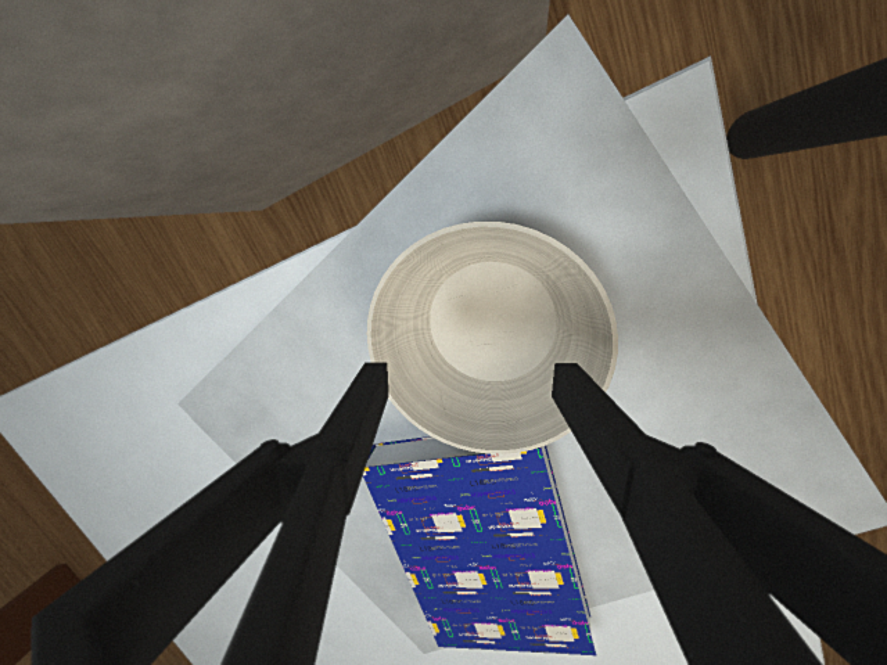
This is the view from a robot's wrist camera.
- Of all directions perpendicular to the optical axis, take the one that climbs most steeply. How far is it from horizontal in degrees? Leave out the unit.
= 24
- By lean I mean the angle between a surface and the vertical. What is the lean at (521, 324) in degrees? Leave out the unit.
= 90
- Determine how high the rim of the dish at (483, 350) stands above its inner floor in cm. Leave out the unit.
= 5
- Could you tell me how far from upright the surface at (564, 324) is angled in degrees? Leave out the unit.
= 32
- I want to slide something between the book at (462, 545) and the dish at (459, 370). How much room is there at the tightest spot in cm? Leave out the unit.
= 2
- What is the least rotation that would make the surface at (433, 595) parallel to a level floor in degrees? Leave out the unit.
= 0
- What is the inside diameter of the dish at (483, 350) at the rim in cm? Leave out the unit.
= 14
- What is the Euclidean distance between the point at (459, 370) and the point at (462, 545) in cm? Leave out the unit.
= 15
